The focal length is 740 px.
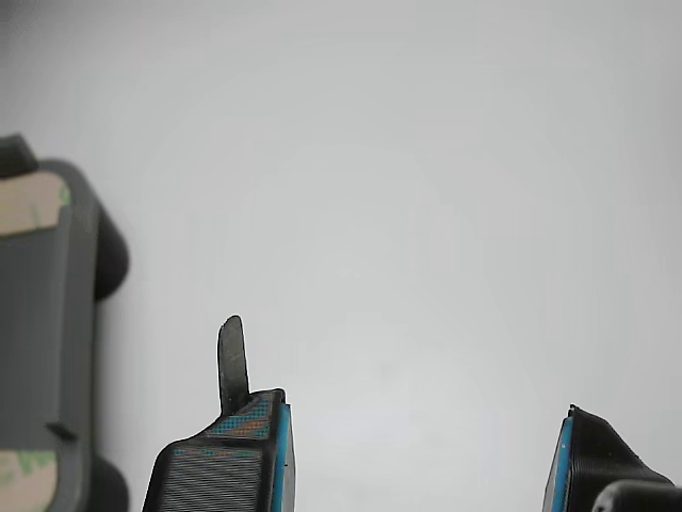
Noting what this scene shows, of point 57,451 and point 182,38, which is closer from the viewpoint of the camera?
point 57,451

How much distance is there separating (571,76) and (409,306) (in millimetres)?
152

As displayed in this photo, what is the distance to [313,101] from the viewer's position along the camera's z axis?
35.1 cm

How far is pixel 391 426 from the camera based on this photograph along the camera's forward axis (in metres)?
0.277

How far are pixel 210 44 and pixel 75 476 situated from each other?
243mm

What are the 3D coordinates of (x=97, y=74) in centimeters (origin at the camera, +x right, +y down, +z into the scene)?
(-14.4, -11.2, 37.8)

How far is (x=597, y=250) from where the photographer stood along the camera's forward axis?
11.96 inches

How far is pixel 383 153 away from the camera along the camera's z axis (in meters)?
0.334

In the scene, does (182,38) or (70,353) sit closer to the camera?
(70,353)

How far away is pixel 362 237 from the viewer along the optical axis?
0.315 m

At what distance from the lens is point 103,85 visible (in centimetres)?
37.3

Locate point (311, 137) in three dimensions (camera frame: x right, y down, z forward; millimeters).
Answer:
(-19, -63, 341)

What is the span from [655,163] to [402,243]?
131 millimetres

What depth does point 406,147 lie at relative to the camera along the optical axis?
0.335m

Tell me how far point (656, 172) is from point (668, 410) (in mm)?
116

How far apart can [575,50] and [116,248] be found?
251mm

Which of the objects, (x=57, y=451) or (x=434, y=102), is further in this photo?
(x=434, y=102)

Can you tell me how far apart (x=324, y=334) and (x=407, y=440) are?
0.180ft

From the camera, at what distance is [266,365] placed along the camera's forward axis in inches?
11.41

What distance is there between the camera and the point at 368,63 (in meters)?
0.361

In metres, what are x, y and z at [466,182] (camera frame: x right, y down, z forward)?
(0.050, -0.040, 0.323)
